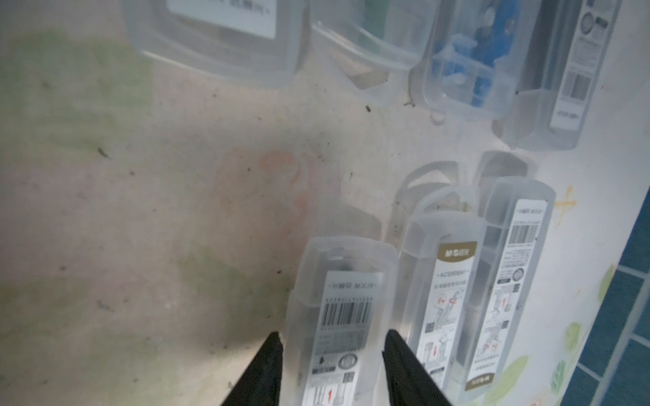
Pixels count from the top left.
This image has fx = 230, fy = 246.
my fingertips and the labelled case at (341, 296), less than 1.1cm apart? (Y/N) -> N
